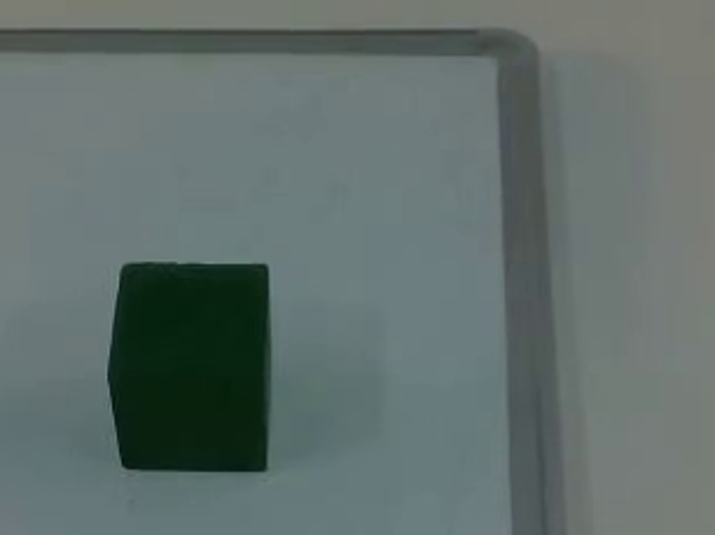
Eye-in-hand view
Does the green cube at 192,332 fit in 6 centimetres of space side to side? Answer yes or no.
Yes
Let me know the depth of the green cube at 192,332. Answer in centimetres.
The depth is 43.7 centimetres.
